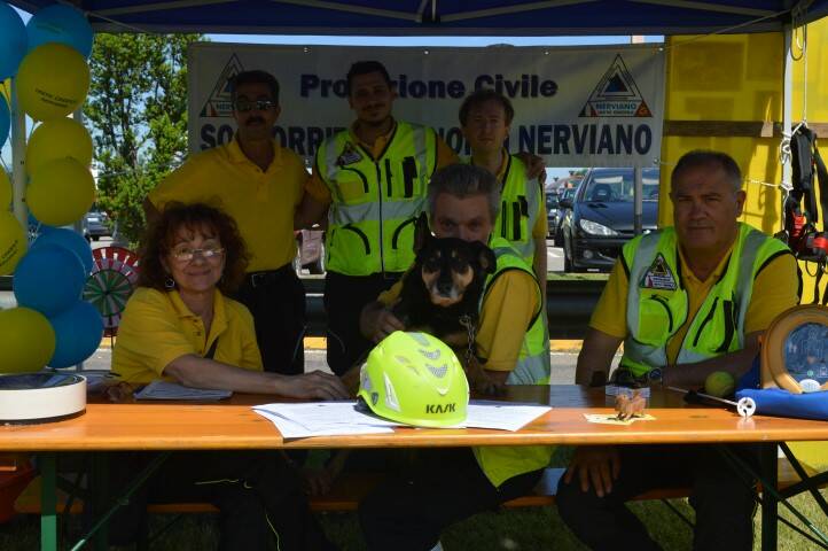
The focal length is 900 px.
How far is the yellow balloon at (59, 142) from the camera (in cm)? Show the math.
Edges: (26, 146), (92, 146)
Real span ≈ 32.3 cm
Apparent span = 92 − 26 = 66 px
Depth = focal length × real span / apparent span = 900 × 32.3 / 66 = 440.5 cm
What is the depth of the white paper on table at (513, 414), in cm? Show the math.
Edges: (468, 405), (548, 411)
Real span ≈ 21.9 cm
Apparent span = √((548 − 468)² + (411 − 405)²) = 80 px
Depth = focal length × real span / apparent span = 900 × 21.9 / 80 = 246.4 cm
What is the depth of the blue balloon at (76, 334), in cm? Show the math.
Edges: (76, 301), (76, 365)
Real span ≈ 31.7 cm
Apparent span = 365 − 301 = 64 px
Depth = focal length × real span / apparent span = 900 × 31.7 / 64 = 445.8 cm
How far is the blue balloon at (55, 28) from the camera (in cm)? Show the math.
Edges: (26, 30), (93, 30)
Real span ≈ 31.8 cm
Apparent span = 93 − 26 = 67 px
Depth = focal length × real span / apparent span = 900 × 31.8 / 67 = 427.2 cm
